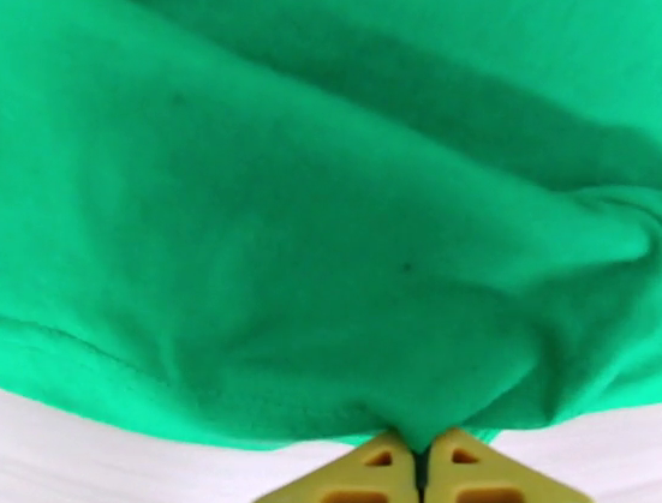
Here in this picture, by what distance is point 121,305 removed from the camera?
98 mm

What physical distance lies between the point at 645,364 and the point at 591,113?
72 mm

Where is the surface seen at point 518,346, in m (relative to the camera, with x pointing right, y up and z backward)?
(0.040, -0.021, -0.103)

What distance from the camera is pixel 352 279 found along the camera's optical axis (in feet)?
0.324

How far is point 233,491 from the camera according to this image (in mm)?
137

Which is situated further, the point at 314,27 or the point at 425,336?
the point at 425,336

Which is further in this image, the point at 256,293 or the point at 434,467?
the point at 256,293

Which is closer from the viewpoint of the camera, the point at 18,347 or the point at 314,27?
the point at 314,27

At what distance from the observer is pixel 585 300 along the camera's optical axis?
0.332ft

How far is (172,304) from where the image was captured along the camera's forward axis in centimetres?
9.9

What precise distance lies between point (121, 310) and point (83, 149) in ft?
0.111

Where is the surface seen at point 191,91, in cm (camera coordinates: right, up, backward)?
(-2.5, 2.7, -8.1)

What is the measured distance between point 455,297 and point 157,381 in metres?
0.066

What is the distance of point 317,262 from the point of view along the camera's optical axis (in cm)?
9.7

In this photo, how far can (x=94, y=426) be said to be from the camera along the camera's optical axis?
12.3 centimetres

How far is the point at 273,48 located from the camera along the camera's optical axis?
83mm

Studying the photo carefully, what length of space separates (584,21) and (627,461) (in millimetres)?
155

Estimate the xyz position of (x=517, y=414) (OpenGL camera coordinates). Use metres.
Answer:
(0.043, -0.040, -0.110)

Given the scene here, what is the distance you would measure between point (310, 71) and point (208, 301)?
0.159 ft

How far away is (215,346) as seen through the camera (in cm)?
10.2

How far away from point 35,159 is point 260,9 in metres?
0.052
